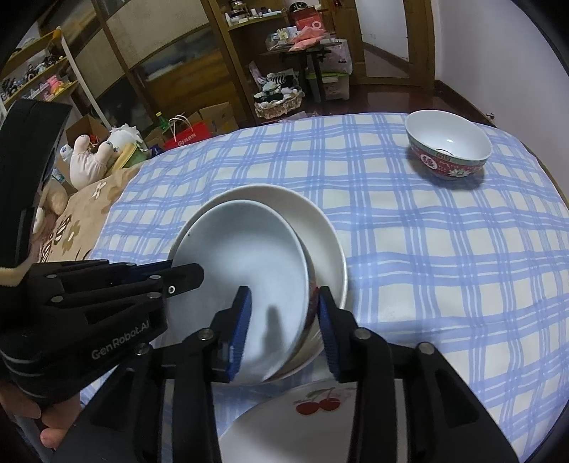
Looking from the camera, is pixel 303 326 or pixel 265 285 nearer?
pixel 303 326

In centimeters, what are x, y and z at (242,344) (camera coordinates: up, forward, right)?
(-4.8, 8.8, -1.8)

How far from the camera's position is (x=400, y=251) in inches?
6.64

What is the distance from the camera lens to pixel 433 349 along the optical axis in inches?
2.36

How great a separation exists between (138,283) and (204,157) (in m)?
0.305

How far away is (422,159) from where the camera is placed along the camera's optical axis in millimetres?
195

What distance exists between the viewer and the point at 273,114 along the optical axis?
1.067m

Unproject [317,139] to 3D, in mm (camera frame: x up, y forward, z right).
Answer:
(143, 298, 50)

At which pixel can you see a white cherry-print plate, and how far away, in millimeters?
[302,420], 110 millimeters

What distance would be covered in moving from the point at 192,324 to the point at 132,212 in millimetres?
300

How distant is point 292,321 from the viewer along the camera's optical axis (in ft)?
0.420

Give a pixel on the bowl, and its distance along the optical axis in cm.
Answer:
(238,270), 16.0 cm

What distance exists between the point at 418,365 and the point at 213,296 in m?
0.142

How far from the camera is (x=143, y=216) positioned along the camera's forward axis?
315 mm

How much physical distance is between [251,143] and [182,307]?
0.910ft

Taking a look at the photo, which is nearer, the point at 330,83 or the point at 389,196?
the point at 389,196

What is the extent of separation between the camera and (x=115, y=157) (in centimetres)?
67.8

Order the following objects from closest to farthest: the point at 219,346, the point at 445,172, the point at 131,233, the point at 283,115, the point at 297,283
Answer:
the point at 219,346 < the point at 297,283 < the point at 445,172 < the point at 131,233 < the point at 283,115

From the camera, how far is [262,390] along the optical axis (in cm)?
14.1
